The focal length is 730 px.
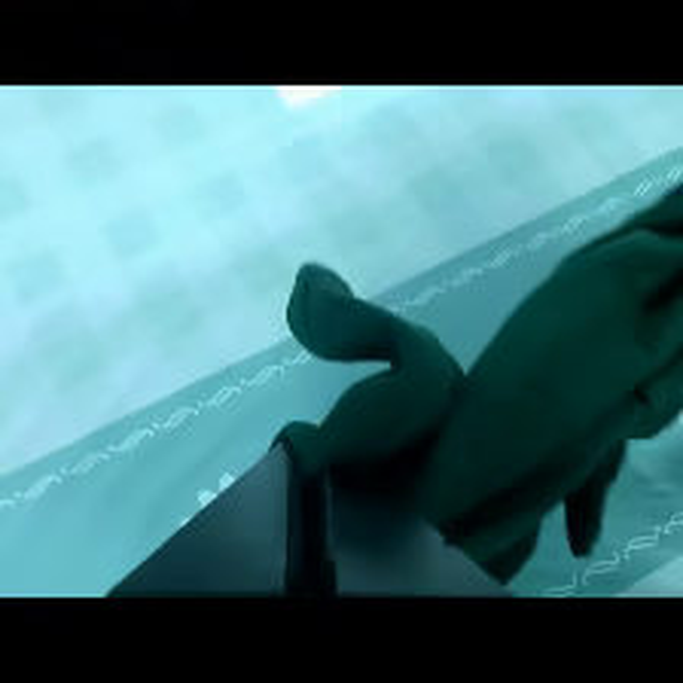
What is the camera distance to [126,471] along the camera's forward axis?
0.51m

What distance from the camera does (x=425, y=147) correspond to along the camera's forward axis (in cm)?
61.3

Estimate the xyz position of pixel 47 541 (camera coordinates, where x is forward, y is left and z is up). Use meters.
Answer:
(0.488, 0.181, -0.126)

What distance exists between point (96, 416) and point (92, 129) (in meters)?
0.25

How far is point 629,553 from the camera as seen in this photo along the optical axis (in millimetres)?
499

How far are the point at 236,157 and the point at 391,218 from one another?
139 mm

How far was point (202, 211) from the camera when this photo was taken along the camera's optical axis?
0.59m

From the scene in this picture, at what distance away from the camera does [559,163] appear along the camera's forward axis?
612 millimetres

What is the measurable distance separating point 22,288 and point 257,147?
0.718 ft

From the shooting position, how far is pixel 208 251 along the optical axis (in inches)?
22.57

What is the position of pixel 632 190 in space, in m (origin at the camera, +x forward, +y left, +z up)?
(0.603, -0.259, 0.134)

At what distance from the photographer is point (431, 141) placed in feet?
2.02

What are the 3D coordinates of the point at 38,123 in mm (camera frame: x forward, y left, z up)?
(615, 235, 193)

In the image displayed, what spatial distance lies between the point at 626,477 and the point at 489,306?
0.518 feet

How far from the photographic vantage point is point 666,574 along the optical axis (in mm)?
493

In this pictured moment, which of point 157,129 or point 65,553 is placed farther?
point 157,129

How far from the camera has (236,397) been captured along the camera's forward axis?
0.53 m

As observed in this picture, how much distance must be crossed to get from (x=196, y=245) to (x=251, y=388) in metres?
0.13

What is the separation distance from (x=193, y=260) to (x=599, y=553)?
14.28 inches
